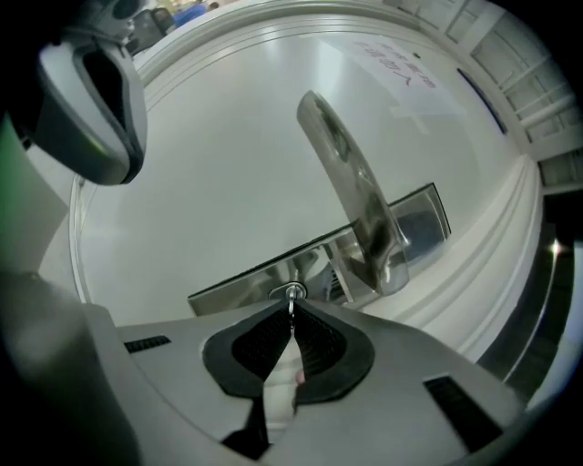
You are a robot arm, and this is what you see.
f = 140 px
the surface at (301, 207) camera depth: 5.0 inches
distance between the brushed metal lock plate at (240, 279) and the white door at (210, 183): 4.4 inches
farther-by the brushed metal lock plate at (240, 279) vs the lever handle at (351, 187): 2.4 inches
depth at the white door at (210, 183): 5.4 inches
